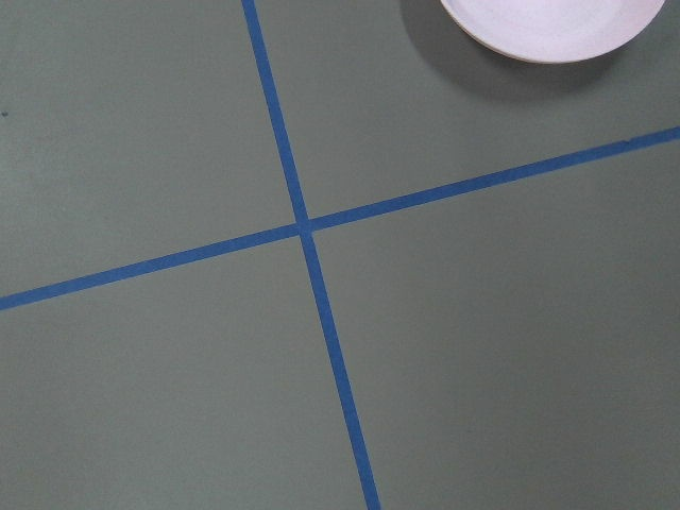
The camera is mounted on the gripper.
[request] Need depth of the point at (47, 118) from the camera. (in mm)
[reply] Around 404 mm.
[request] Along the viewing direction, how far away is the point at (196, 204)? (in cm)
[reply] Approximately 39.6 cm.
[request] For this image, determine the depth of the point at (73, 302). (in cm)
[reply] 39.1 cm or so.
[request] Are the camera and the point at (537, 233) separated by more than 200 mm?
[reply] yes
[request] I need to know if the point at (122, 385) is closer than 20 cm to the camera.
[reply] no
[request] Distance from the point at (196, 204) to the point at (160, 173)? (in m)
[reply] ~0.038 m
